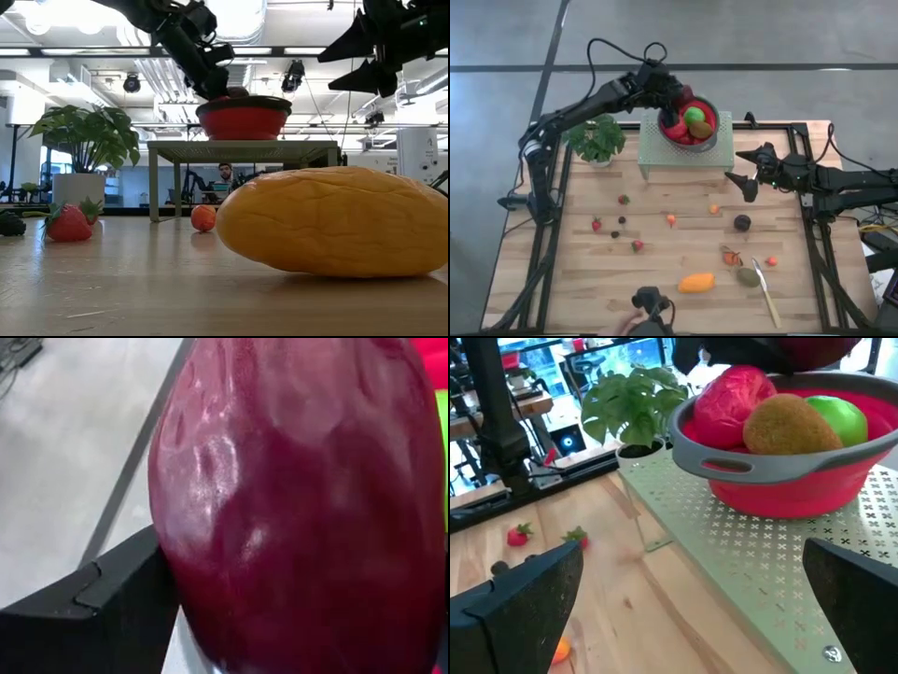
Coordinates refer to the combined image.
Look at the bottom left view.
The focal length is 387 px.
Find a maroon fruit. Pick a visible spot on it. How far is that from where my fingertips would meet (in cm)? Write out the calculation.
Where the fingertips would meet: pixel (293, 530), depth: about 11.0 cm
Maroon fruit: pixel (308, 484), depth: about 6.6 cm
Forward = object depth - fingertip depth = 6.6 - 11.0 = -4.4 cm
Right of the fingertips: about -0.1 cm
Down from the fingertips: about -1.6 cm
Straight-line distance = sqrt(forward^2 + right^2 + down^2) = sqrt((-4.4)^2 + (-0.1)^2 + (-1.6)^2) = 4.7 cm
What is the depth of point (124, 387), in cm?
191.2
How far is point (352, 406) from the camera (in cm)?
6.6
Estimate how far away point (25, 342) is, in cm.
241.7
